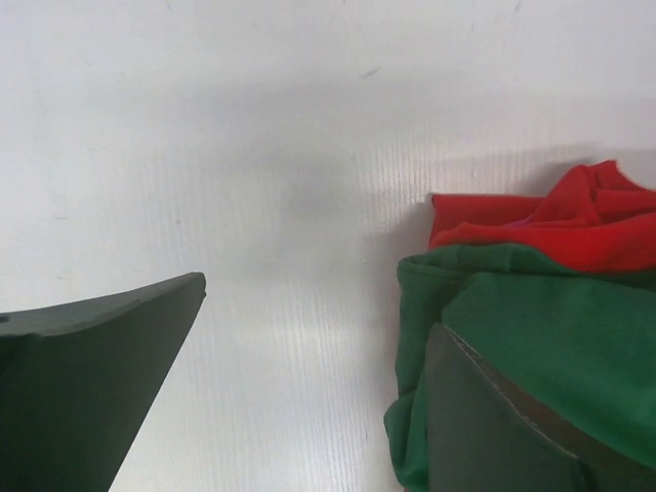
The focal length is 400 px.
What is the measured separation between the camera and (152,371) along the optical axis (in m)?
0.113

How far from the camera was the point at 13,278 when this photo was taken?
0.273 metres

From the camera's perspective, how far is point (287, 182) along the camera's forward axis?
258mm

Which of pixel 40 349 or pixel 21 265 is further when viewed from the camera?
pixel 21 265

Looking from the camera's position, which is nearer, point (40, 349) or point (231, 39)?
point (40, 349)

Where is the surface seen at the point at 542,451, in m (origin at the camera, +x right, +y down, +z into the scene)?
(0.040, 0.037, 0.073)

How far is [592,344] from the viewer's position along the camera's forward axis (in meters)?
0.194

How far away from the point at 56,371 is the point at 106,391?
0.019 m

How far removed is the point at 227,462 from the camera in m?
0.303

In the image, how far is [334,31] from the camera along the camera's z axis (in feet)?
0.785

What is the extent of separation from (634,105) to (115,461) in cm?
31.8

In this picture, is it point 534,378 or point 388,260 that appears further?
point 388,260

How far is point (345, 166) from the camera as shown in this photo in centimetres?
25.6

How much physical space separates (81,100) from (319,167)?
0.155 m

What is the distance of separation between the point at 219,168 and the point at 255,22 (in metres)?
0.090

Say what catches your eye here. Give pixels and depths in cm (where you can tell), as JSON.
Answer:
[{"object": "red t-shirt", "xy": [575, 220]}, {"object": "green t-shirt", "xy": [554, 338], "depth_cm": 19.5}]

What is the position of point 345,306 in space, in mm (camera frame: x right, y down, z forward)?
(12, 38, 275)

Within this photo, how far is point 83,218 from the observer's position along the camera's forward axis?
0.868 ft
